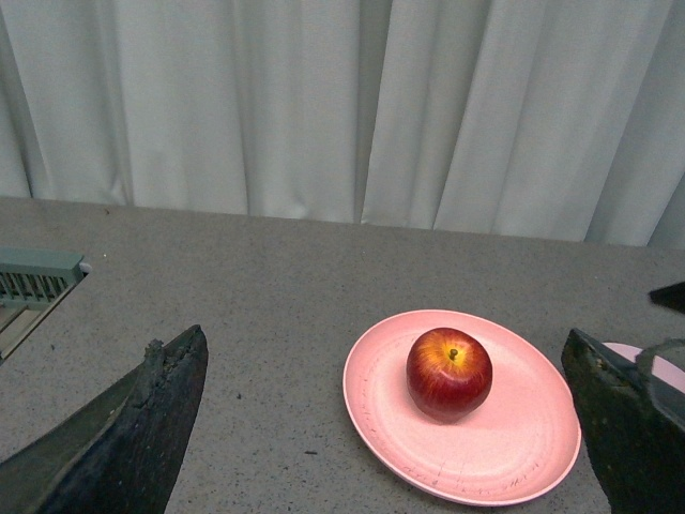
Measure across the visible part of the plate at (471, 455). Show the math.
True span ≈ 22.4 cm
Opposite edges: (345, 361), (577, 454)
Apparent span = √((577 - 345)² + (454 - 361)²) = 250 px
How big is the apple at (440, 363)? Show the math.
True span ≈ 7.9 cm
Opposite edges: (421, 335), (473, 409)
Apparent span = √((473 - 421)² + (409 - 335)²) = 90 px
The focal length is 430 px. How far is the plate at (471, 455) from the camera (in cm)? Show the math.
Distance from the camera = focal length × true span / apparent span = 430 × 22.4 / 250 = 38.5 cm
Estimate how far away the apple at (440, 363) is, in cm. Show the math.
Distance from the camera = focal length × true span / apparent span = 430 × 7.9 / 90 = 37.7 cm
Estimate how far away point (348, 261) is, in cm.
65.6
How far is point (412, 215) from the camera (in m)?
0.75
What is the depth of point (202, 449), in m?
0.38
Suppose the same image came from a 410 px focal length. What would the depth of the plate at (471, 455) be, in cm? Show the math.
Distance from the camera = focal length × true span / apparent span = 410 × 22.4 / 250 = 36.7 cm
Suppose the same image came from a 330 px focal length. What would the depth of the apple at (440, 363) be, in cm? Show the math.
Distance from the camera = focal length × true span / apparent span = 330 × 7.9 / 90 = 29.0 cm
